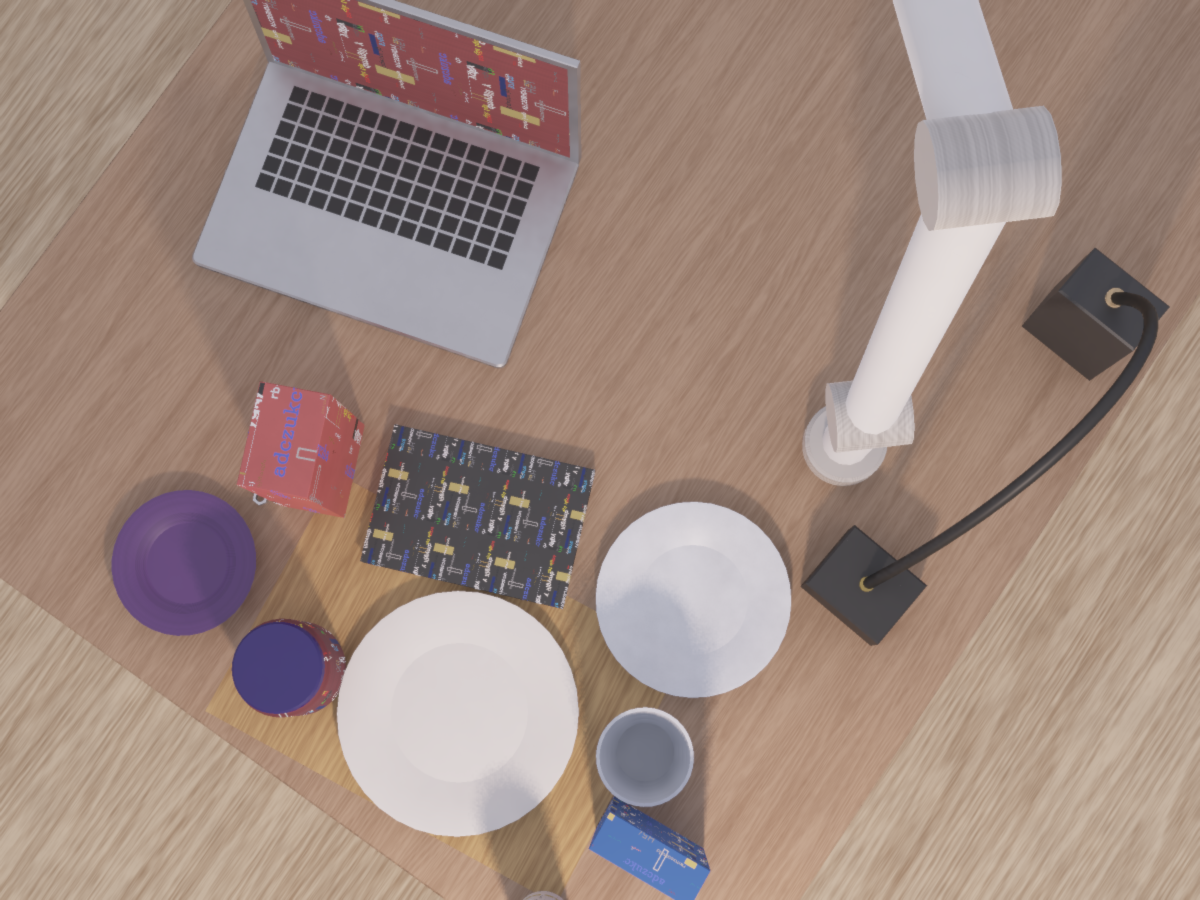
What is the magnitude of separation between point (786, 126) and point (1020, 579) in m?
0.87

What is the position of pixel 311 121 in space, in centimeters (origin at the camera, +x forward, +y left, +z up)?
(163.3, 28.9, 32.9)

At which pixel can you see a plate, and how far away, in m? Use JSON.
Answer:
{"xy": [457, 713], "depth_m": 1.555}

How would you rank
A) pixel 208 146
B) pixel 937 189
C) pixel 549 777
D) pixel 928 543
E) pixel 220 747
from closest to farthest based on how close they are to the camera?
1. pixel 937 189
2. pixel 928 543
3. pixel 549 777
4. pixel 208 146
5. pixel 220 747

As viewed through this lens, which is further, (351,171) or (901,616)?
(351,171)

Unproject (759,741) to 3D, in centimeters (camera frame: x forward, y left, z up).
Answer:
(154.7, -15.1, -27.7)

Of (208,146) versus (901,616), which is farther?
(208,146)

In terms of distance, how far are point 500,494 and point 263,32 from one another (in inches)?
19.83

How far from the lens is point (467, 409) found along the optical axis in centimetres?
160.0

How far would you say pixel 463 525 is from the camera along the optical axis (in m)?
1.57

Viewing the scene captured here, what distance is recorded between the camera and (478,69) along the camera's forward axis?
149.3cm

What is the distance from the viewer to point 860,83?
1.64 metres

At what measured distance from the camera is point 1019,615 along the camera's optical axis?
2.22 metres

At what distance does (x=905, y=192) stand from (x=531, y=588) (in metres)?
0.54

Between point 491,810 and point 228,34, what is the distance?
32.36 inches

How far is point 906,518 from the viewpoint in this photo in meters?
1.57

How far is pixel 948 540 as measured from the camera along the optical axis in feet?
4.61

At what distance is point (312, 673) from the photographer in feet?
4.81
